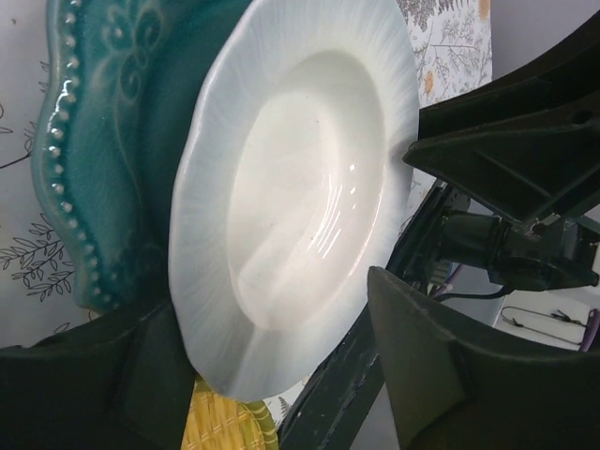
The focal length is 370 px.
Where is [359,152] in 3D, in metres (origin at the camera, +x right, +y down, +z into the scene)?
(0.037, -0.042, 0.205)

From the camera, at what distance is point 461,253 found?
0.416 meters

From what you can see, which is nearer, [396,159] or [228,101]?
[228,101]

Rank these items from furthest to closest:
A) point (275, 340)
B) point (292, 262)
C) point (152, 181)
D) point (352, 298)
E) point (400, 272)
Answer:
point (400, 272), point (352, 298), point (292, 262), point (275, 340), point (152, 181)

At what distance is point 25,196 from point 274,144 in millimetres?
95

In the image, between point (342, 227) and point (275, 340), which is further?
point (342, 227)

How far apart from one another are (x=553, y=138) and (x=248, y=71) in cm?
15.9

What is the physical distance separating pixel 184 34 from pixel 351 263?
0.474 feet

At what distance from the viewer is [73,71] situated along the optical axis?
0.084 m

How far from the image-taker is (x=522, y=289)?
0.370m

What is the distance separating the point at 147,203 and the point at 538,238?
369mm

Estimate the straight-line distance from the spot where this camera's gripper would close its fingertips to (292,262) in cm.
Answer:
3.7

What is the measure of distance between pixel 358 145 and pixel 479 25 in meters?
0.364

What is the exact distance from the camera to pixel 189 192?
0.092 m

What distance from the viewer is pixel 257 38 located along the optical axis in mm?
96

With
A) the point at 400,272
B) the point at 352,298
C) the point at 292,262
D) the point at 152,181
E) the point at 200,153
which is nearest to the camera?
the point at 200,153

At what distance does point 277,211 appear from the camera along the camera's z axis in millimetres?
172

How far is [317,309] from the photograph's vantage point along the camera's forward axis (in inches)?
7.45

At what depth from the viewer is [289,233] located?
0.603 ft

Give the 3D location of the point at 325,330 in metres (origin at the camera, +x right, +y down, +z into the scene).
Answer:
(0.017, 0.053, 0.192)

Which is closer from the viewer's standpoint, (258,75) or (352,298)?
(258,75)

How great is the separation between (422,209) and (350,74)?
0.276 meters

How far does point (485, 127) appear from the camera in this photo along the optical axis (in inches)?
7.46

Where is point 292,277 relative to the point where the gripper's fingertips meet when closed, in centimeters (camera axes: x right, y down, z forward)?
(0.2, 0.7, 3.6)

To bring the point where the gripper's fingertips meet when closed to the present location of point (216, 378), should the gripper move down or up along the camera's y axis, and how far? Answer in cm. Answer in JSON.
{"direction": "down", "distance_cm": 3.2}

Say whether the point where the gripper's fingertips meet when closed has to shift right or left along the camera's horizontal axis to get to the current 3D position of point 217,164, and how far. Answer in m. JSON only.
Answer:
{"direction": "left", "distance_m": 0.018}

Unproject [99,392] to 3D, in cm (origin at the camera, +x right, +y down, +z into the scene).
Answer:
(-3.4, 2.9, 6.4)
